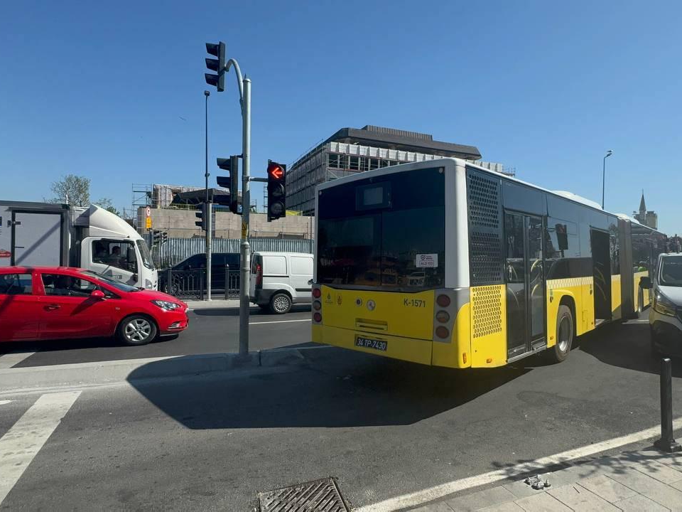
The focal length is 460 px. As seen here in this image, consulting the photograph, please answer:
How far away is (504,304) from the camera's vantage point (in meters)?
5.99

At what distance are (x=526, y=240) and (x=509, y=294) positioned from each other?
110 cm

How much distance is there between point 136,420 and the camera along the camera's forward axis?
5.43 metres

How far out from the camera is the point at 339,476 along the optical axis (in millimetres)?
3954

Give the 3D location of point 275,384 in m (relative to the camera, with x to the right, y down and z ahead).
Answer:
(-0.92, 1.85, 6.76)

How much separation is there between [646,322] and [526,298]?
877cm

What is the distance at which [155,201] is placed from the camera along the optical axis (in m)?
59.4

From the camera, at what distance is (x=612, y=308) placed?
10456 mm

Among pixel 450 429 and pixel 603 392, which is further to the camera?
pixel 603 392

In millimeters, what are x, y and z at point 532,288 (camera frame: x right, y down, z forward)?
(2870, 484, 6701)

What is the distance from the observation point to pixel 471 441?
4612 millimetres

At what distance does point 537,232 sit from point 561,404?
2.67m

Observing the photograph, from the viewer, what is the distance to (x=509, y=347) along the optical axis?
607 cm

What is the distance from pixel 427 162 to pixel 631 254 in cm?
998

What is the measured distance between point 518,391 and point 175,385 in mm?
4852

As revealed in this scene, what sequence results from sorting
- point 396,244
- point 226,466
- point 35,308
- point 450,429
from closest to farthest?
point 226,466, point 450,429, point 396,244, point 35,308

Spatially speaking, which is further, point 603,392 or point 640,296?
point 640,296

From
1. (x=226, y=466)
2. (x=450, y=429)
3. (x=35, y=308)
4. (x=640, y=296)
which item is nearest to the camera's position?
(x=226, y=466)

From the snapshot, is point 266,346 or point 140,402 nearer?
point 140,402

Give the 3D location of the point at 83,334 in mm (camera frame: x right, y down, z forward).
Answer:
(-4923, 1512, 9308)

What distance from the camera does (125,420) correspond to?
17.9ft

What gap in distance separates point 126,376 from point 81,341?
381cm

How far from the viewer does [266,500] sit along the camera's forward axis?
3.58 meters
